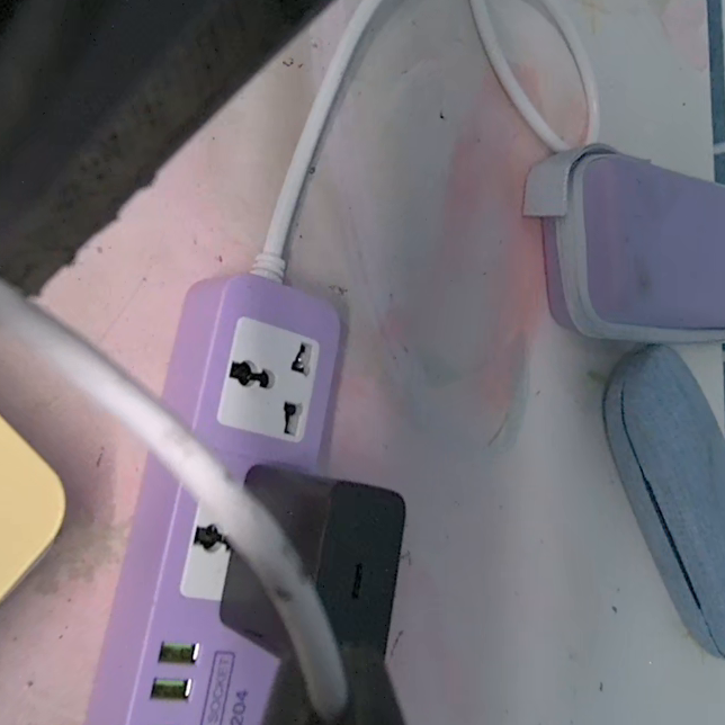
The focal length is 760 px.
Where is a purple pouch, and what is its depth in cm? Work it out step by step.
Location: (656, 242)
Opposite edges: (632, 341), (657, 166)
Apparent span = √((657 − 632)² + (341 − 166)²) = 177 px
Actual span ≈ 8.4 cm
Distance = focal length × actual span / apparent span = 760 × 8.4 / 177 = 36.1 cm
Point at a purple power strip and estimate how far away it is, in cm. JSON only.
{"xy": [251, 378], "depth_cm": 26.2}
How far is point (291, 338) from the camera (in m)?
0.271
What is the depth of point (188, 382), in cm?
25.9
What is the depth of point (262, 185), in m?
0.307
